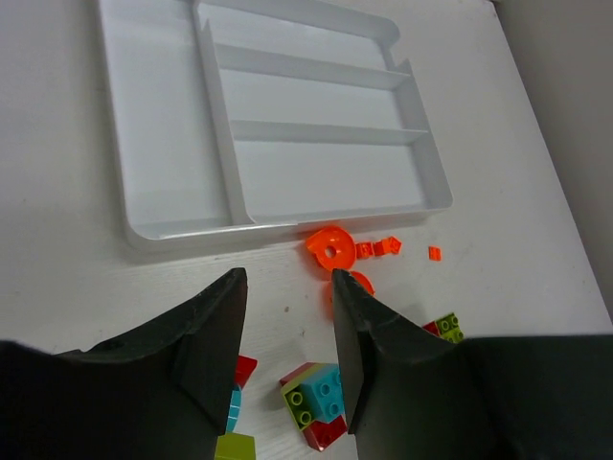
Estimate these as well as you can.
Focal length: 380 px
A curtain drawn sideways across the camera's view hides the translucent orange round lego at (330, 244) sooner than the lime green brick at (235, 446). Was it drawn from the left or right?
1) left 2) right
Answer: 2)
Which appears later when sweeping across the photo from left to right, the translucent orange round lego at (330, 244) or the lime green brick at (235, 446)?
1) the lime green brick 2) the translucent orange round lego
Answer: 2)
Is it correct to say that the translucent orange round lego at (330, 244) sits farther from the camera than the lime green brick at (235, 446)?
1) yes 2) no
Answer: 1)
